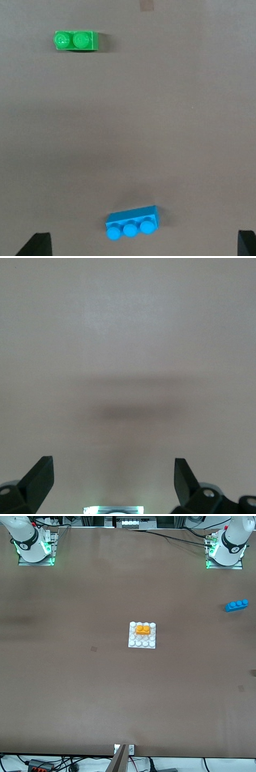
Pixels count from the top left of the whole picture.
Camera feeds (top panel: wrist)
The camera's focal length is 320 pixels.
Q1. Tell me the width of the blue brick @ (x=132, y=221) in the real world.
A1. Close to 2.0 inches.

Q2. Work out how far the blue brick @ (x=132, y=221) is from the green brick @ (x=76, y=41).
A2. Straight line: 13.1 inches.

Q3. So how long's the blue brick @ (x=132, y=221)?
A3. 3.9 inches.

